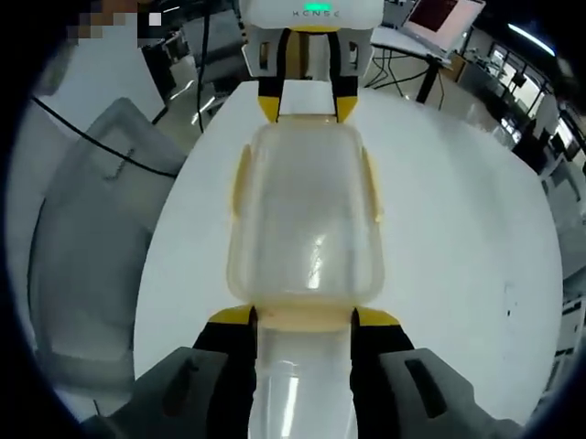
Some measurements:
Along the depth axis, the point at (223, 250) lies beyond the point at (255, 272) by 45 mm.
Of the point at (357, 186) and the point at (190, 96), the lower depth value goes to the point at (357, 186).
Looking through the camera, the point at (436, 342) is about 161 mm away.
